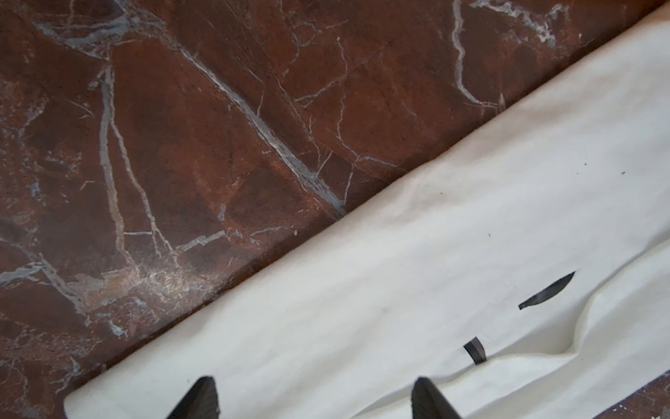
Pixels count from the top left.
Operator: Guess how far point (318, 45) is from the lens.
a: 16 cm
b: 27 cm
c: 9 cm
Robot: a: 16 cm
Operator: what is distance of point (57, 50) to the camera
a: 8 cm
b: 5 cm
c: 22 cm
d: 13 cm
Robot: d: 13 cm
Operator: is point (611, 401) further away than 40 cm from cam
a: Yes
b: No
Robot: b: No
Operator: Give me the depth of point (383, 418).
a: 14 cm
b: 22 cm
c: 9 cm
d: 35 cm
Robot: b: 22 cm
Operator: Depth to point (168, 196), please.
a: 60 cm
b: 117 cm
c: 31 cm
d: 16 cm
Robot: d: 16 cm
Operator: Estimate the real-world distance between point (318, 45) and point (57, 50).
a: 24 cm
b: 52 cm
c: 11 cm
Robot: c: 11 cm
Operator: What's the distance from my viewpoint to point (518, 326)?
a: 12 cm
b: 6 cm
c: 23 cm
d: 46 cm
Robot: c: 23 cm
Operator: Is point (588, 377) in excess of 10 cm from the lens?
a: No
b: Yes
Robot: b: Yes
